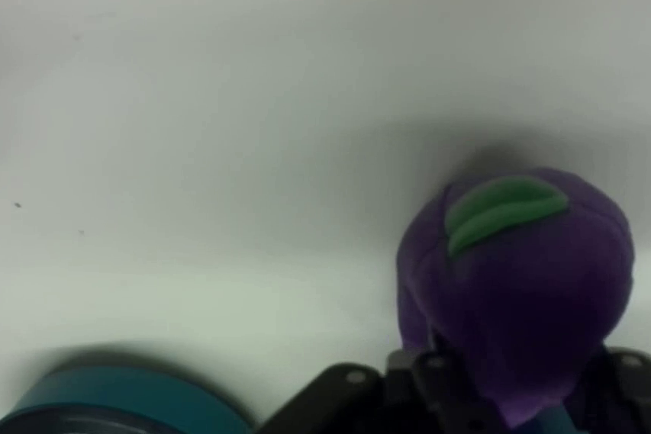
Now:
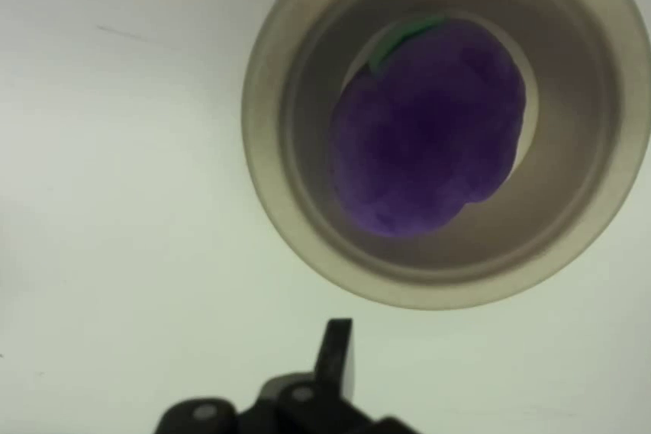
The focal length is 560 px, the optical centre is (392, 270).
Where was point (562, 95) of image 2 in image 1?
out of view
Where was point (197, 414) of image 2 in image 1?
on the gripper
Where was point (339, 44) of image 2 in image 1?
out of view
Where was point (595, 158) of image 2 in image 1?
out of view
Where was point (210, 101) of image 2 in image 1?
out of view
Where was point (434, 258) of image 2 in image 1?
out of view
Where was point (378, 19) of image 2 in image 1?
out of view
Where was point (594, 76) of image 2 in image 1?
out of view
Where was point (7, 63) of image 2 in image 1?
out of view
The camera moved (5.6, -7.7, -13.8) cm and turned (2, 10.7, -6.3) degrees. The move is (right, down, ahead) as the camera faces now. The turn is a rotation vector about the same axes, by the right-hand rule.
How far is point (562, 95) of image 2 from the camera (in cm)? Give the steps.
In image 1: out of view, so can't triangulate
Estimated depth ≈ 23.0 cm
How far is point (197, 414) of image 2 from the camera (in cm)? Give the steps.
In image 1: it moves with the camera, so can't triangulate
Estimated depth ≈ 10.6 cm
